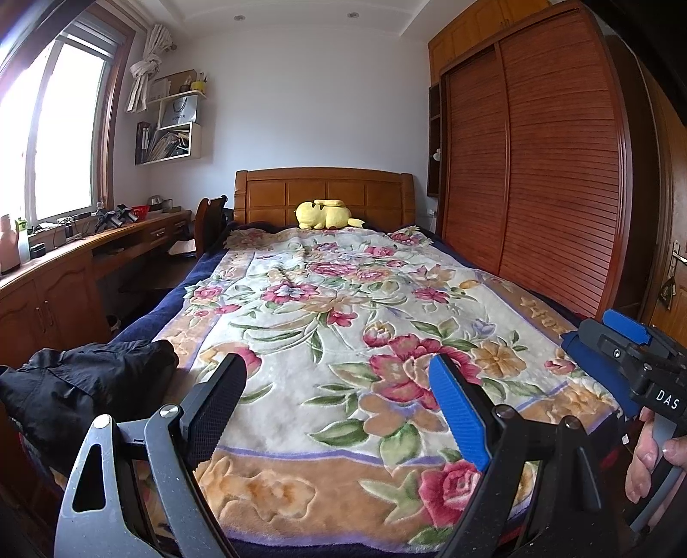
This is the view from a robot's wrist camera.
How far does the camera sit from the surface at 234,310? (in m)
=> 0.792
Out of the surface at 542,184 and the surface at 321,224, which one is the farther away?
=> surface at 321,224
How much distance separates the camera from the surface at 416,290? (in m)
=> 0.964
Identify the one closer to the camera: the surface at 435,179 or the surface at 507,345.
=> surface at 507,345
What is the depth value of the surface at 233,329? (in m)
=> 0.688
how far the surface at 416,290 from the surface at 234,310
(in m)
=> 0.653
